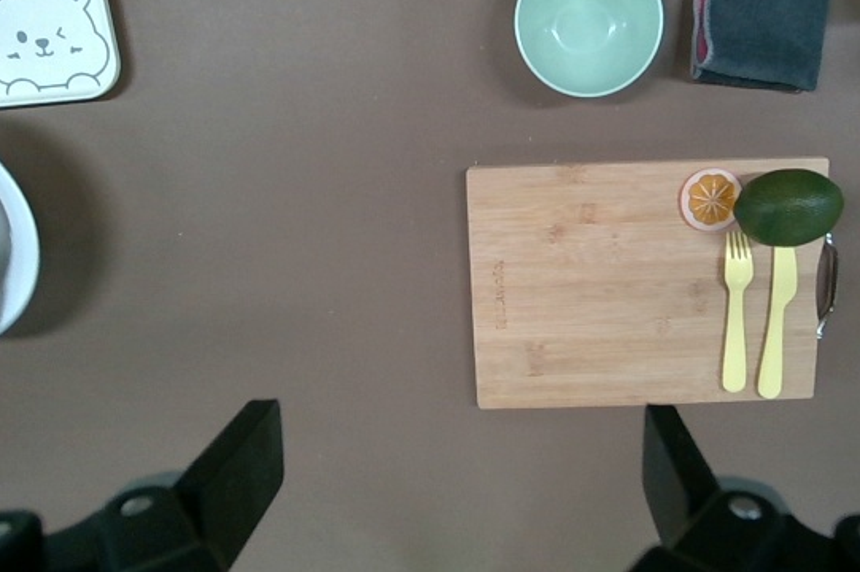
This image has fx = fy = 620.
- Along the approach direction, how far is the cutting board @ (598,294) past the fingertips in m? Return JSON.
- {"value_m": 0.409}
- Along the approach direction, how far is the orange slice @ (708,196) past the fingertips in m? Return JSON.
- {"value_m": 0.395}
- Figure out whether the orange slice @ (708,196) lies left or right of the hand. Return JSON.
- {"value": "right"}
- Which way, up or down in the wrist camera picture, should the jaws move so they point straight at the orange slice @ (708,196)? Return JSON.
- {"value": "up"}
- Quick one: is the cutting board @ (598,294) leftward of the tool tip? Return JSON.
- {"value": false}
